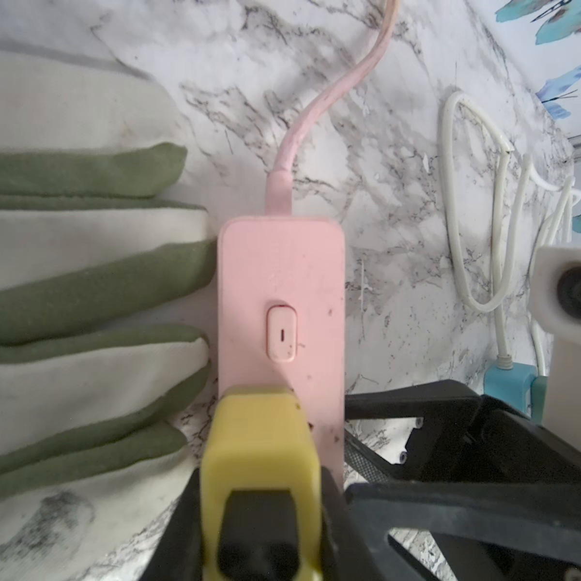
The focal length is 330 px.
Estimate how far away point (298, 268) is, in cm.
9.7
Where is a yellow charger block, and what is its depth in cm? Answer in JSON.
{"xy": [259, 454], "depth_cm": 6.5}
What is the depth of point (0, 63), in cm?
8.4
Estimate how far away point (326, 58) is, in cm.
16.9
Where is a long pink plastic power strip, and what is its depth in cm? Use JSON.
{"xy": [304, 122], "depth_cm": 14.4}
